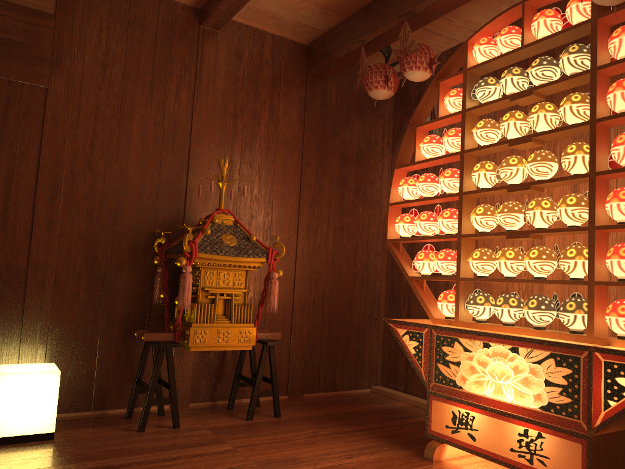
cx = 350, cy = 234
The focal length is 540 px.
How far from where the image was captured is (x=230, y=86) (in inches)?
141

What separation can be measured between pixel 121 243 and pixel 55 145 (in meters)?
0.64

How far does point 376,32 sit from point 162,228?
5.77 feet

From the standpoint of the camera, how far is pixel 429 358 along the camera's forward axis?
8.84 ft

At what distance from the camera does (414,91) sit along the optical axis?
165 inches

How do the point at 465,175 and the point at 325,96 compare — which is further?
the point at 325,96

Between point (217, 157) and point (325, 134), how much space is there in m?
0.87

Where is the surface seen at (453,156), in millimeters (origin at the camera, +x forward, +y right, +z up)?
(2872, 548, 417)

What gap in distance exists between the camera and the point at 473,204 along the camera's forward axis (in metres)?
2.83

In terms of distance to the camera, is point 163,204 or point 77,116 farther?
point 163,204

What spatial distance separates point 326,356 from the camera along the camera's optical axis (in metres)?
3.91

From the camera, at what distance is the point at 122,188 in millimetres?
3175

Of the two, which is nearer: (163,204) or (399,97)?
(163,204)

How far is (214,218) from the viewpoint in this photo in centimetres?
307

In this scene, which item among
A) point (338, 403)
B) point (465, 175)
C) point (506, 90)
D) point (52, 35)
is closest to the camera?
point (506, 90)

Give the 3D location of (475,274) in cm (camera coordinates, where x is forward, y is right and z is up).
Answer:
(349, 81, -26)

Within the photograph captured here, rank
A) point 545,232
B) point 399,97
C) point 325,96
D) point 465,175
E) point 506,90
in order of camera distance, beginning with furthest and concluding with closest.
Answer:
1. point 399,97
2. point 325,96
3. point 465,175
4. point 506,90
5. point 545,232

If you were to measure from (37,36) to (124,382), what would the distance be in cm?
199

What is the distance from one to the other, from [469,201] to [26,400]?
2.33 meters

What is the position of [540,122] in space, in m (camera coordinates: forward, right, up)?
(2.43, 0.86, 0.50)

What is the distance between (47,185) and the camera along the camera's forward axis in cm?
295

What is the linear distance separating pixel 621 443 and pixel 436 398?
83cm

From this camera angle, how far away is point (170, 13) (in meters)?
3.38
